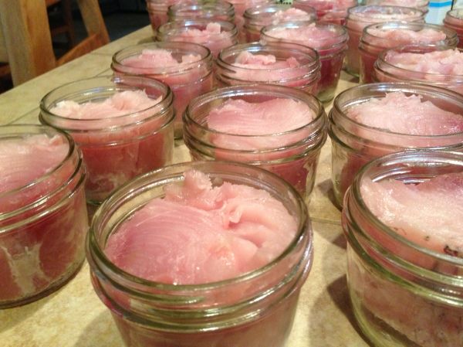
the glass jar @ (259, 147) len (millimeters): 62
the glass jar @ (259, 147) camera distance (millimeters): 296
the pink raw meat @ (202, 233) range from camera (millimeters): 237
